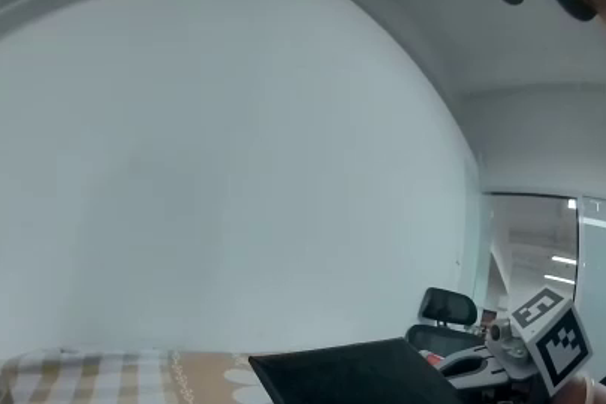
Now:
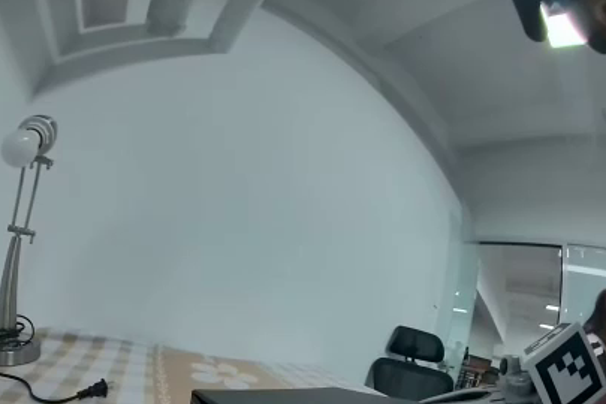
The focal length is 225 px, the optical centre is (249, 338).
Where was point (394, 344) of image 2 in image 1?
[426, 309]
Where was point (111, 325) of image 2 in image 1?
[104, 336]
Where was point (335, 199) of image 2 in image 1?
[362, 145]
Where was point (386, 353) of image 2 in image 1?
[419, 319]
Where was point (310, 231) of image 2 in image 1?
[341, 182]
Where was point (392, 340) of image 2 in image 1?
[425, 304]
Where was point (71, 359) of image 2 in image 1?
out of view
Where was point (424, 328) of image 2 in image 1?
[453, 288]
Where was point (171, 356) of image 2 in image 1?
[193, 366]
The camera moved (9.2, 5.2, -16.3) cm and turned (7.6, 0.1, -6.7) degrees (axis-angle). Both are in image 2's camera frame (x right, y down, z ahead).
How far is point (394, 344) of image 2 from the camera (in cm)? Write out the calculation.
Match in image 1: (426, 309)
Lens distortion: too large to triangulate
Estimated depth: about 116.3 cm
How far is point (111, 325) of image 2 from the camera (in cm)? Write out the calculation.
Match in image 1: (104, 336)
Lens distortion: too large to triangulate
Estimated depth: about 57.5 cm
